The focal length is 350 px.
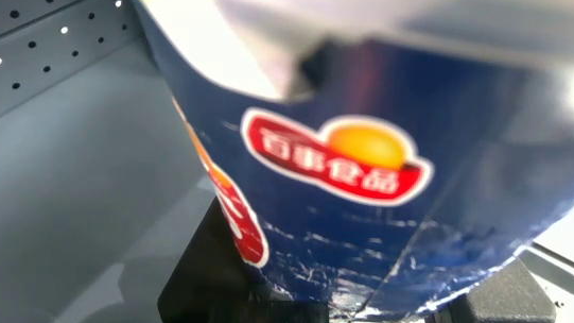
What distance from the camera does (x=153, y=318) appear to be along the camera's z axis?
0.638ft

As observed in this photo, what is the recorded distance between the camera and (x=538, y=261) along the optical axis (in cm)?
42.2

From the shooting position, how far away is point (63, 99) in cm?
26.1

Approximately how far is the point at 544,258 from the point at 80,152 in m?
0.518

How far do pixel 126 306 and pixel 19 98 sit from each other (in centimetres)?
17.3

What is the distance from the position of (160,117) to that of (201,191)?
0.071 m

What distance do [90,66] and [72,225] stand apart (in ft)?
0.452

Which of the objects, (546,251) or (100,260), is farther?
(546,251)

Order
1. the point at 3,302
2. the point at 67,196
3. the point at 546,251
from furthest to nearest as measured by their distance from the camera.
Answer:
the point at 546,251
the point at 67,196
the point at 3,302

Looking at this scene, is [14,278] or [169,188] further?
[169,188]

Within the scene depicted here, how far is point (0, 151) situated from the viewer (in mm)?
229

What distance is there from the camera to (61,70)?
0.894ft

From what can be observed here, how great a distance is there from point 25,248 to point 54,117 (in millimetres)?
96

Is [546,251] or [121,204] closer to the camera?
[121,204]

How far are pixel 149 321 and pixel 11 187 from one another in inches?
4.68

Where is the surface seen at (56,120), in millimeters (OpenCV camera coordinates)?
(-161, -29, 251)

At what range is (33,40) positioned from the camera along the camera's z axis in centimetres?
25.0

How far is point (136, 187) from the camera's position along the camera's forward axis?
0.234 metres

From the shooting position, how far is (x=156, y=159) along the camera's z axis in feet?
0.814

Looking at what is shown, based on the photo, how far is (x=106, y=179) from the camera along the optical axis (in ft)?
0.765

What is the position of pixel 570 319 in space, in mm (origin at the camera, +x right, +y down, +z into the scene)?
(344, 191, 399)

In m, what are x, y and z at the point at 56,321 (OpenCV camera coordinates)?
(-0.119, 0.083, 0.187)

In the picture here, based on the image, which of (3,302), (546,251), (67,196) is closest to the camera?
(3,302)
